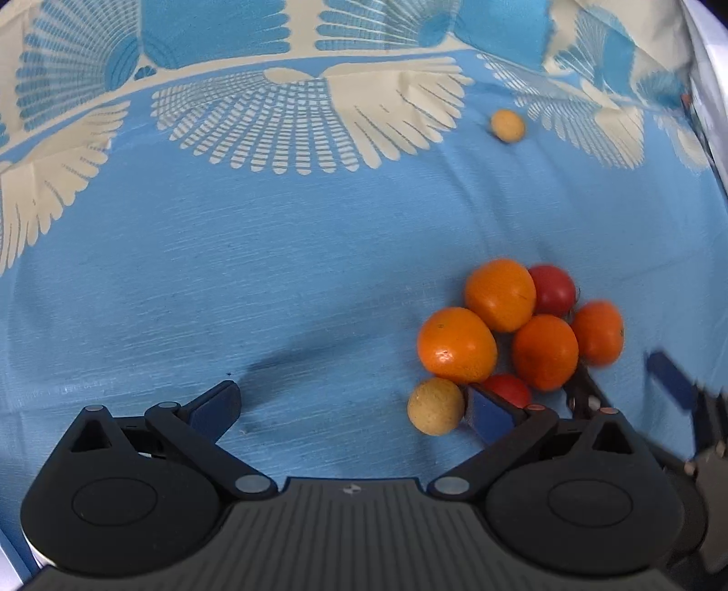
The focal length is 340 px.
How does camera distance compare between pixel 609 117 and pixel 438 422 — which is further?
pixel 609 117

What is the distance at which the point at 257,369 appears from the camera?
15.0 cm

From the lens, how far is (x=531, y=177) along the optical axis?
0.211 m

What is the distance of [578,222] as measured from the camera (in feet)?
0.660

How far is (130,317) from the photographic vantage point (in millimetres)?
152

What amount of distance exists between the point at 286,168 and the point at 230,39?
6.31 inches

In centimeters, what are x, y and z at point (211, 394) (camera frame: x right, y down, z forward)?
(-5.2, 3.3, 11.2)

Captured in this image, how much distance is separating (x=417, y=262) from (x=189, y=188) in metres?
0.144

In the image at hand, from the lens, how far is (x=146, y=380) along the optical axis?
0.141m

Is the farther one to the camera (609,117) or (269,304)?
(609,117)

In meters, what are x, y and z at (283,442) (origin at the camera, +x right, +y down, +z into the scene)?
(-0.032, 0.061, 0.139)

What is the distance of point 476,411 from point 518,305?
55mm

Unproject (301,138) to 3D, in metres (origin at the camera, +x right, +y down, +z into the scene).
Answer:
(-0.036, -0.110, 0.203)

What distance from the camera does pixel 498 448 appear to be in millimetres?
72

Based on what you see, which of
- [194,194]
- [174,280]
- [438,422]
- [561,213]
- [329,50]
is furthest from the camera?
[329,50]

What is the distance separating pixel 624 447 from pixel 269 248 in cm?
17.5

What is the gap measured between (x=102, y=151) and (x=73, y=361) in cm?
16.4

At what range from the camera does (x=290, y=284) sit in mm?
166

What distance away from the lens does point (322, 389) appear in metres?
0.150

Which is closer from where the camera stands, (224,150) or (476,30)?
(224,150)

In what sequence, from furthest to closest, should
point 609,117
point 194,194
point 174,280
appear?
1. point 609,117
2. point 194,194
3. point 174,280

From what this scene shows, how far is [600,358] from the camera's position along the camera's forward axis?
5.69 inches

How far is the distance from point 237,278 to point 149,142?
0.471 ft
